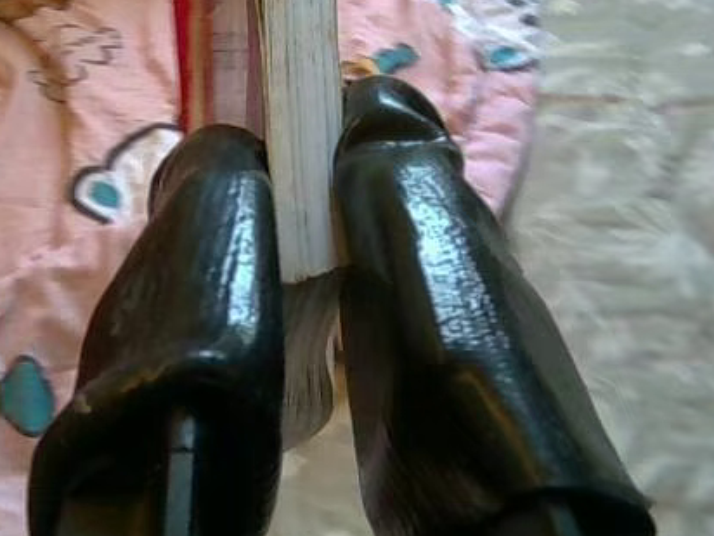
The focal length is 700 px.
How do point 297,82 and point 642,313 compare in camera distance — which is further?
point 642,313

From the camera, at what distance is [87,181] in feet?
1.785

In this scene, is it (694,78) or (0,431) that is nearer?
(0,431)

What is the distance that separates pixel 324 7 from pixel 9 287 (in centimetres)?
40.4

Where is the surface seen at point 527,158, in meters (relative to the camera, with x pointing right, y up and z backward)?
(0.133, 0.087, -0.564)

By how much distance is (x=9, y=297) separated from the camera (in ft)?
1.353

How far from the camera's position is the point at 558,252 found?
0.502 meters

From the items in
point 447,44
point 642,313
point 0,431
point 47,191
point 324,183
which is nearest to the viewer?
point 324,183

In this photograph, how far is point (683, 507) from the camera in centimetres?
38.9

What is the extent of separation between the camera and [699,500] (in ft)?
1.281

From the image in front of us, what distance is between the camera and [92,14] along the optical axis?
718mm

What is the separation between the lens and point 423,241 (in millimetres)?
65

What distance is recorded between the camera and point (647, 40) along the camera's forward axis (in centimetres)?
65.0

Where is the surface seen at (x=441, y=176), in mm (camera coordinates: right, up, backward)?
(8, 9, -72)

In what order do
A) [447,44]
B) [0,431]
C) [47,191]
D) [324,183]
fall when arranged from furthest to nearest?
[447,44]
[47,191]
[0,431]
[324,183]

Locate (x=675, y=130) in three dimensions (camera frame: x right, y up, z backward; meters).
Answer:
(0.250, 0.110, -0.573)

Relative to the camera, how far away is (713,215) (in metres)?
0.514

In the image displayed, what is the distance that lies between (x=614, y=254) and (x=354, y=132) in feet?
1.495

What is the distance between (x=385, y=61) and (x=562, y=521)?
1.966 feet

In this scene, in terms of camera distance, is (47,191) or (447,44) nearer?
(47,191)

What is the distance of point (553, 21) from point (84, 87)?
45.6 centimetres

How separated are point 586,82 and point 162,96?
1.245 feet
